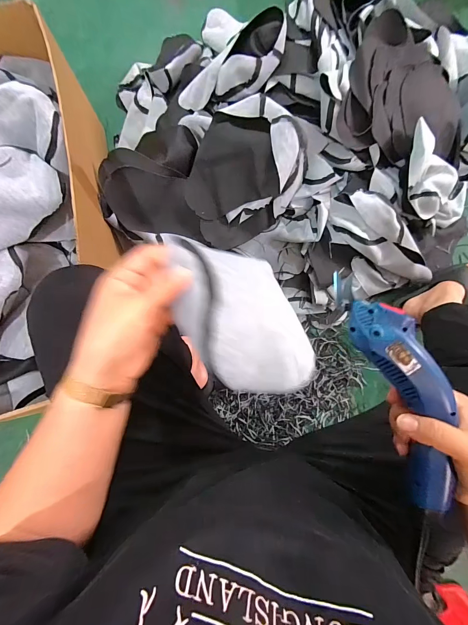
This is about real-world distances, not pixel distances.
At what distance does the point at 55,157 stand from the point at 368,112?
608 mm

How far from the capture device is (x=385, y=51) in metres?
0.608

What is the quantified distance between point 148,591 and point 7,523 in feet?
0.497

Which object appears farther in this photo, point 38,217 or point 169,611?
point 38,217

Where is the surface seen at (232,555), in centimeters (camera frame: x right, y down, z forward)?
(-0.1, 16.5, 21.0)

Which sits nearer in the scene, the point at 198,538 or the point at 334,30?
the point at 198,538

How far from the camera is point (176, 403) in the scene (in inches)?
15.99

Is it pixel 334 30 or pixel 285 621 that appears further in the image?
pixel 334 30

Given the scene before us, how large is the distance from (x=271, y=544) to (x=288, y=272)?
1.956 ft

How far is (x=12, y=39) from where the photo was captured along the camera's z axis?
0.651m

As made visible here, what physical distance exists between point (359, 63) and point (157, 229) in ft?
1.709

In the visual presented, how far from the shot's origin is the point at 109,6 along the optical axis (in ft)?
3.329

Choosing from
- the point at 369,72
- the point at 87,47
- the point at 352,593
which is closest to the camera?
the point at 352,593

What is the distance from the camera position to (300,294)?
75.3 cm

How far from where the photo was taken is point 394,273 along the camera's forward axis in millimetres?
734

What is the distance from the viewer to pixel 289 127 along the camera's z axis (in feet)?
1.978

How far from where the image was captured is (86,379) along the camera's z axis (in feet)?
0.856

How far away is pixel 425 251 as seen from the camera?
81.0 cm

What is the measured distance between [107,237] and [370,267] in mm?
604

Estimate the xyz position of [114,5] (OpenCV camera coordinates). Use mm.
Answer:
(-390, -1003, 1013)

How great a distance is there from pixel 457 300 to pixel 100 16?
1340 millimetres

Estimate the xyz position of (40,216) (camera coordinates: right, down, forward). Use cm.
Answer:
(-33.6, -16.7, 53.8)

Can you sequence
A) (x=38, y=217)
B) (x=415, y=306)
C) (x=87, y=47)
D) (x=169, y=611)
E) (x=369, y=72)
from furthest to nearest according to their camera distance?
(x=87, y=47) > (x=415, y=306) > (x=369, y=72) > (x=38, y=217) > (x=169, y=611)
